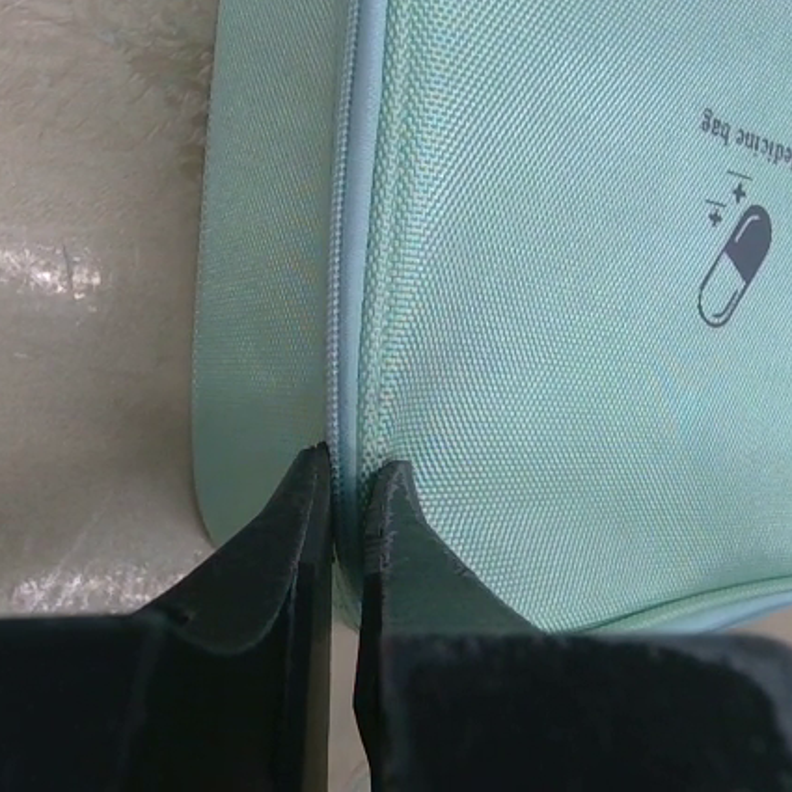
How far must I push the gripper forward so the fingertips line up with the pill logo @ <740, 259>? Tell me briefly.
75 millimeters along the approach axis.
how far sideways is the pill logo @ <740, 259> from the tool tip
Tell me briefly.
About 107 millimeters to the right.
